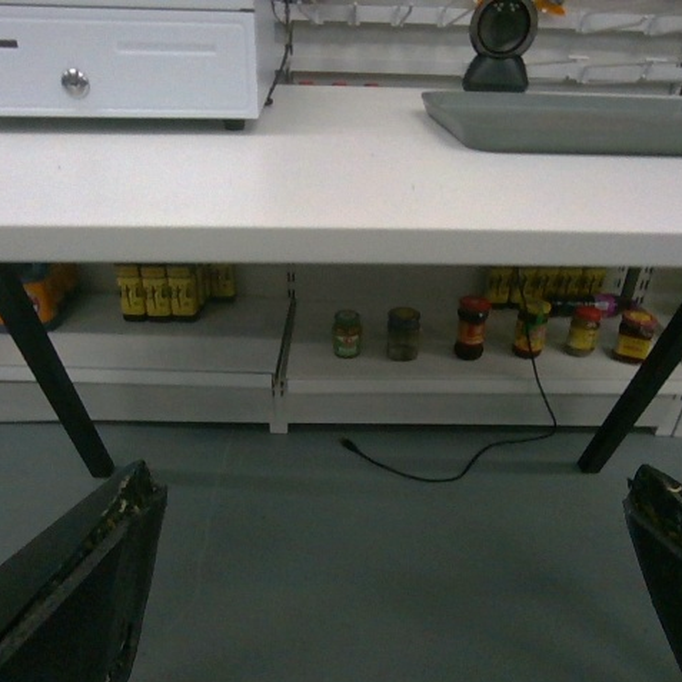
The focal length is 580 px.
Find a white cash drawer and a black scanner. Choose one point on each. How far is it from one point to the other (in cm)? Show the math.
White cash drawer: pixel (69, 65), depth ≈ 45.9 cm
Black scanner: pixel (501, 37), depth ≈ 81.1 cm
Offset in the image plane ≈ 49.5 cm
Depth offset = 81.1 − 45.9 = 35.2 cm
Total distance = √(offset in the image plane² + depth offset²) = √(49.5² + 35.2²) = 60.7 cm
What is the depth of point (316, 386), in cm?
122.6
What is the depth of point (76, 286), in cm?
153.4
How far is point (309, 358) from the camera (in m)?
1.29
